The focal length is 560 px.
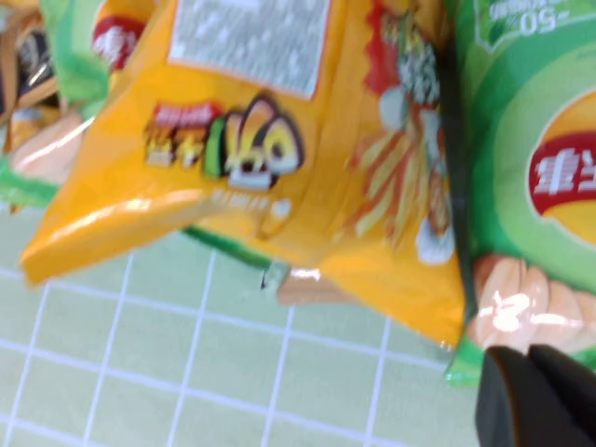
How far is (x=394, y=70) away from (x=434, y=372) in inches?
5.54

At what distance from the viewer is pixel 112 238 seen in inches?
6.59

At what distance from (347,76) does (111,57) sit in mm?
112

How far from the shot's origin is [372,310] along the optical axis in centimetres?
27.1

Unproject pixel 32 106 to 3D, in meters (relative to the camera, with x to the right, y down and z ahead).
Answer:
(-0.145, -0.071, 0.313)

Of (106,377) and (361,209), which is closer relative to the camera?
(361,209)

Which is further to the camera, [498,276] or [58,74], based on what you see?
[58,74]

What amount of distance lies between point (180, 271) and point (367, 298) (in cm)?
12.0

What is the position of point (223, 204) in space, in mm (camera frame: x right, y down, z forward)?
(-21, -9, 158)

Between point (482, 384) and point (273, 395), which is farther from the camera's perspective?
point (273, 395)

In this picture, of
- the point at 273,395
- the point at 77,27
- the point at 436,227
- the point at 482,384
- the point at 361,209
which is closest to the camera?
the point at 482,384

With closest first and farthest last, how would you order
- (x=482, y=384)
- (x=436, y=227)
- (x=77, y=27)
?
1. (x=482, y=384)
2. (x=436, y=227)
3. (x=77, y=27)

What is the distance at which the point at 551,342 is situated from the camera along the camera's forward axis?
21.6 centimetres

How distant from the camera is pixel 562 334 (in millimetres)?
213

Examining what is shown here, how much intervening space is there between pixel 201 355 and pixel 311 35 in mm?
181

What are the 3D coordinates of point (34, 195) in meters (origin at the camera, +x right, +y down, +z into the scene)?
(-0.119, -0.019, 0.260)

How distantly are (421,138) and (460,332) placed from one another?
0.280 feet

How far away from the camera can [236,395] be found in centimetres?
28.0

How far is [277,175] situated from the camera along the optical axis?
161 millimetres

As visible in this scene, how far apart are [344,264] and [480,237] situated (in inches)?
2.52

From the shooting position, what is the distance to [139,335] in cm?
30.0

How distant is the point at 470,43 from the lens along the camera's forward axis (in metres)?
0.241

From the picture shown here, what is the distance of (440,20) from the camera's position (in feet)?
0.874
